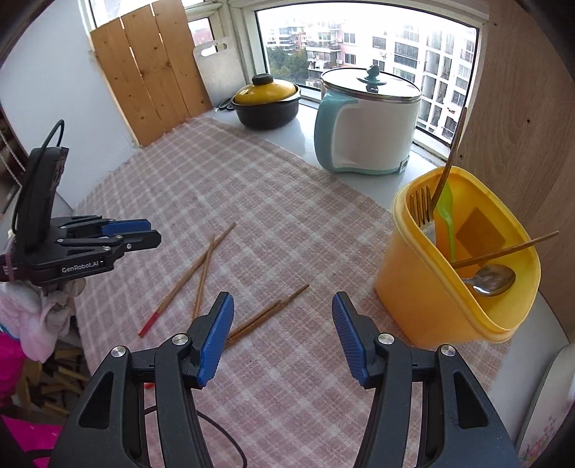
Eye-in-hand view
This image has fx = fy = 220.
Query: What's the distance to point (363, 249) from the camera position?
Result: about 27.5 cm
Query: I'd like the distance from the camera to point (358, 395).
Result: about 18.1 cm
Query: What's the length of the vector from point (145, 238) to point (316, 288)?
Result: about 19.8 cm
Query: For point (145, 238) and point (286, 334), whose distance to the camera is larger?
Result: point (286, 334)
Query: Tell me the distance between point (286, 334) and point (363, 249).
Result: about 14.3 cm
